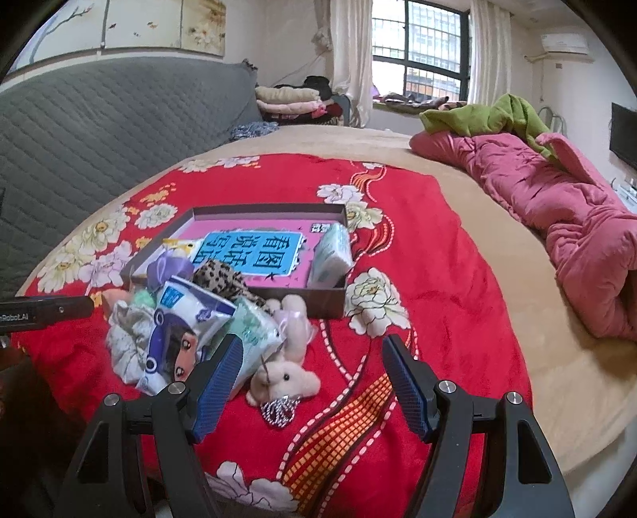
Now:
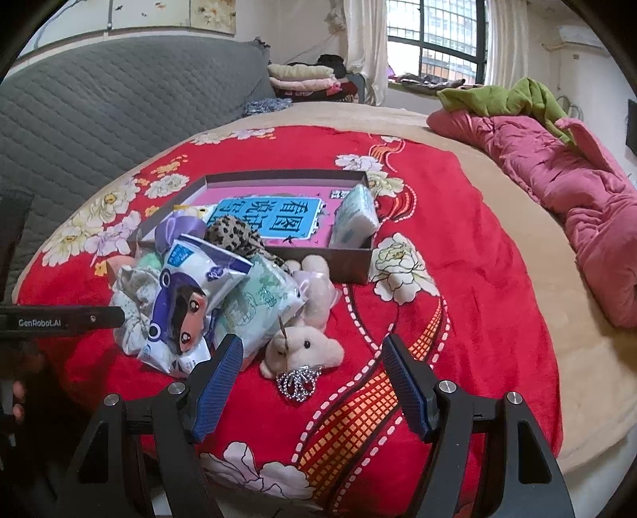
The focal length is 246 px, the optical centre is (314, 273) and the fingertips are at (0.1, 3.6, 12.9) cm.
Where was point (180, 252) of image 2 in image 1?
[172, 294]
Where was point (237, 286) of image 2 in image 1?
[224, 326]
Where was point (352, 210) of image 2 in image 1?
[328, 251]
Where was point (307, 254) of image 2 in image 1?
[286, 293]
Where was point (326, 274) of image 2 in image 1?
[303, 313]
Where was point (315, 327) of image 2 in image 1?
[293, 362]
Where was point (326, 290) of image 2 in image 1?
[303, 329]
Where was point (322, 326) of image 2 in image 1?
[300, 361]
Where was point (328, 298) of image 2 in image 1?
[305, 336]
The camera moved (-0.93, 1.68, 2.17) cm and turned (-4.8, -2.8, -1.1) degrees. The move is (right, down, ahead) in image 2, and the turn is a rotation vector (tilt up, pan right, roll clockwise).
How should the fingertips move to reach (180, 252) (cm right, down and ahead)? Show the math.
In image 1: (172, 294)
Lens distortion: too large to triangulate
Depth by eye ≈ 17.4 cm
Right of the camera ≈ -10.6 cm
Down from the camera ≈ -1.6 cm
Offset = (right, down, depth) - fingertips = (-10.6, -1.6, 17.4) - (0.1, 3.6, 12.9) = (-10.7, -5.2, 4.5) cm
Between the fingers? no
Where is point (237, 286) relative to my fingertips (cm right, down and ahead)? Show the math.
In image 1: (224, 326)
Lens distortion: too large to triangulate
Depth by eye ≈ 17.8 cm
Right of the camera = (x - centre x) · depth / focal length = (237 - 314) · 17.8 / 246 = -5.6 cm
Down from the camera = (y - centre y) · depth / focal length = (286 - 273) · 17.8 / 246 = 0.9 cm
Offset = (right, down, depth) - fingertips = (-5.6, 0.9, 17.8) - (0.1, 3.6, 12.9) = (-5.7, -2.7, 4.9) cm
Between the fingers? no
